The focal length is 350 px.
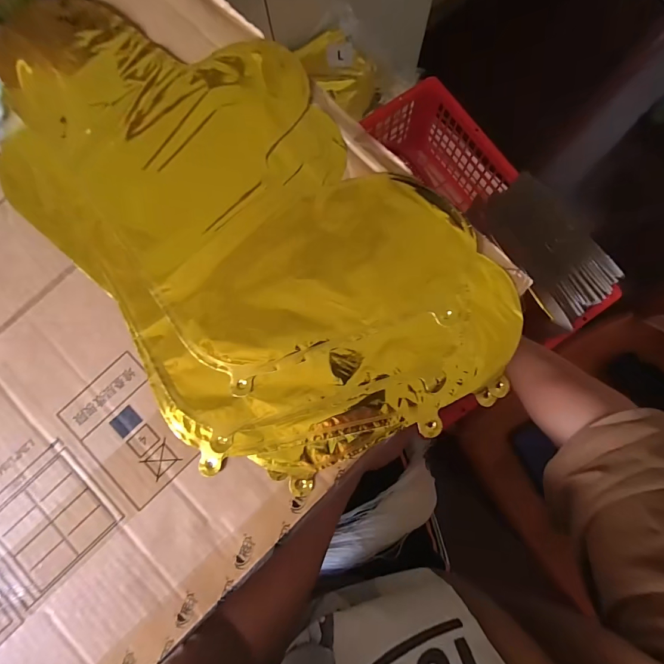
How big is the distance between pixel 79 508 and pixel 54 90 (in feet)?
1.06

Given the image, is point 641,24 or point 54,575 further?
point 641,24

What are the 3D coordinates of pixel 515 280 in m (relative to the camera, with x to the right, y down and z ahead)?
(0.134, -0.038, 0.254)

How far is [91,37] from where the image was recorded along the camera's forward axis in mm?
299

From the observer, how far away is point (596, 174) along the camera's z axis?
1307mm

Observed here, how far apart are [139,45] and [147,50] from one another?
0.39 inches

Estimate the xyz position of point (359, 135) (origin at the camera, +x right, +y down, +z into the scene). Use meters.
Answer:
(0.022, -0.154, 0.273)

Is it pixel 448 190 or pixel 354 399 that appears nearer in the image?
pixel 354 399

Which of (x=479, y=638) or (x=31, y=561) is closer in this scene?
(x=479, y=638)

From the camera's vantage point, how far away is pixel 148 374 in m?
0.26

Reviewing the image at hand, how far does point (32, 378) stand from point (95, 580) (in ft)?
0.48

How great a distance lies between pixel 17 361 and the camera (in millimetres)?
264

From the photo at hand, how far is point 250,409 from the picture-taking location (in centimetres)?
25.1

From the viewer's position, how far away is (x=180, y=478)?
9.90 inches

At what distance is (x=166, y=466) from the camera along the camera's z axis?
9.94 inches

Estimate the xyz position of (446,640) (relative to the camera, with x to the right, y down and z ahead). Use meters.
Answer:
(0.069, 0.185, 0.216)

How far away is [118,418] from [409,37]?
3.649 ft

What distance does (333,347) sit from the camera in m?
0.26

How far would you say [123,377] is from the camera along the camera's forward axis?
25.8cm

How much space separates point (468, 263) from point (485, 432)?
1.378 ft

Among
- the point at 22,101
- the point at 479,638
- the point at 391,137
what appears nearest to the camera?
the point at 479,638

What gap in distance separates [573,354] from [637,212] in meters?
0.97

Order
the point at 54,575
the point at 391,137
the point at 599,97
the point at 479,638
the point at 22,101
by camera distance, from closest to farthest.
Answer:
the point at 479,638 < the point at 54,575 < the point at 22,101 < the point at 391,137 < the point at 599,97
